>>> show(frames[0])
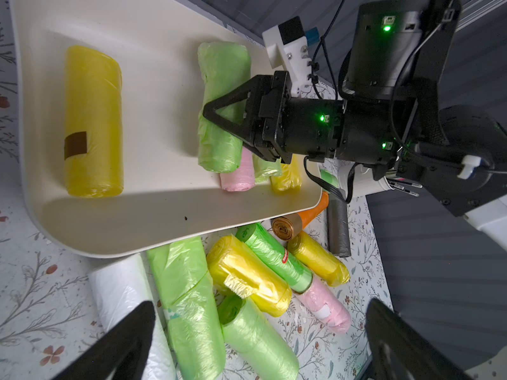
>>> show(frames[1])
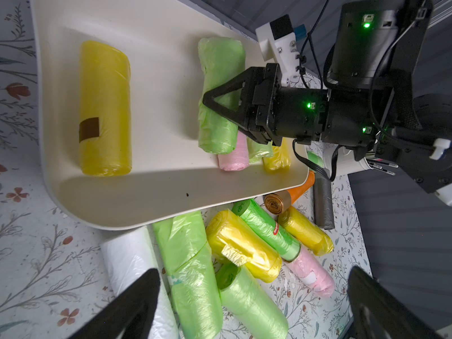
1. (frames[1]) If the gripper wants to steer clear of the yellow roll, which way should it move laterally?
right
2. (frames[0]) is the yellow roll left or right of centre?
left
